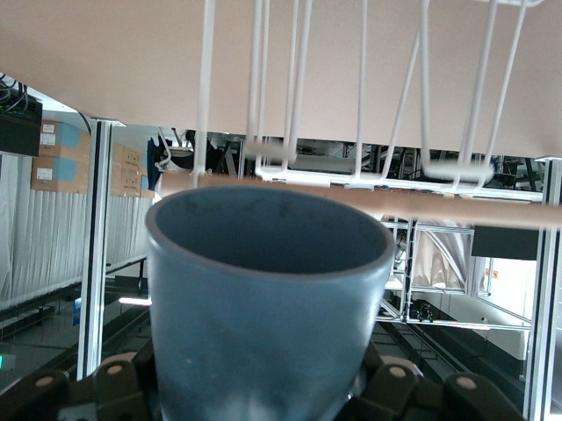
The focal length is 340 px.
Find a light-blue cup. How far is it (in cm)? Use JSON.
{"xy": [268, 278], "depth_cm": 7.7}
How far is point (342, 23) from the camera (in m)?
0.32
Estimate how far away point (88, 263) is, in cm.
80.7
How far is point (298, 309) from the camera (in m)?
0.08
